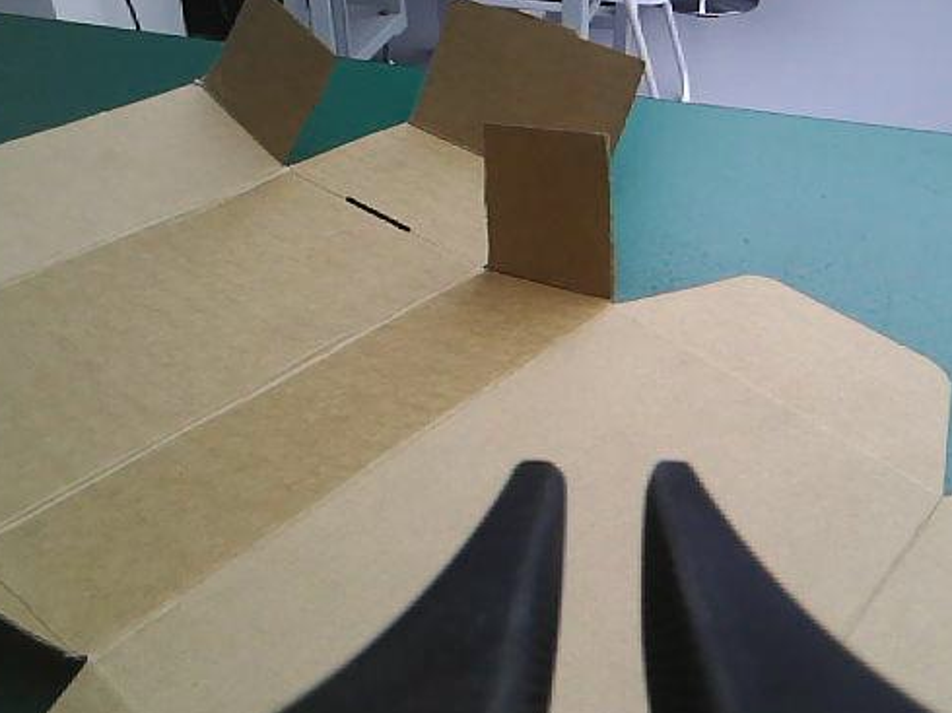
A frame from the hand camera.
[request] Looking at this frame, how far are the fingertips from the board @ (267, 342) in millimetres?
[reply] 394 millimetres
